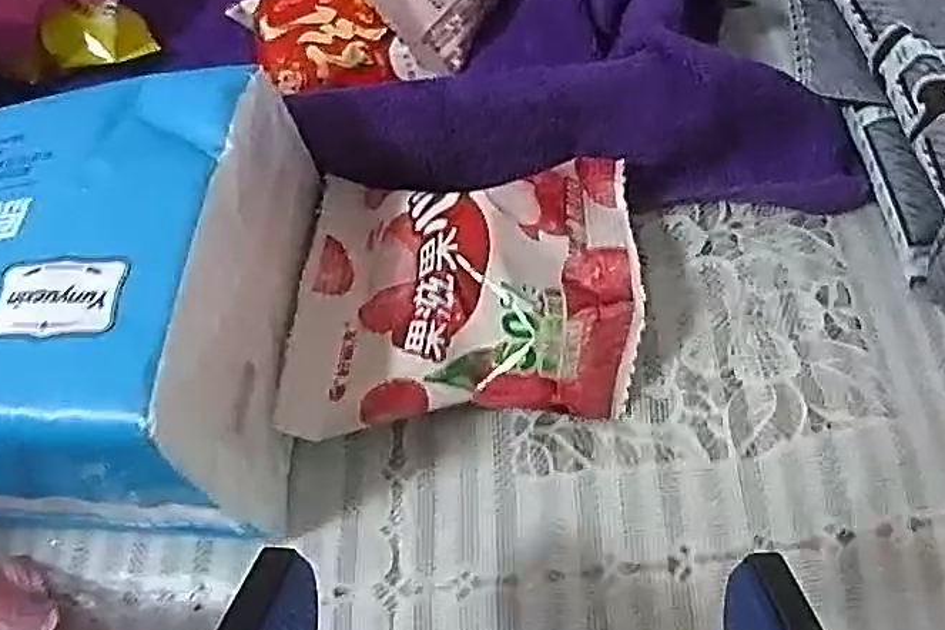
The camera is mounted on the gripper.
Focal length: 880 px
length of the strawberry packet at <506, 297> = 7.0 cm
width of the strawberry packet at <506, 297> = 4.3 cm
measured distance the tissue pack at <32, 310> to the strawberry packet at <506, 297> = 8.7 cm
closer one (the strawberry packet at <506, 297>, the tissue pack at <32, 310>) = The tissue pack
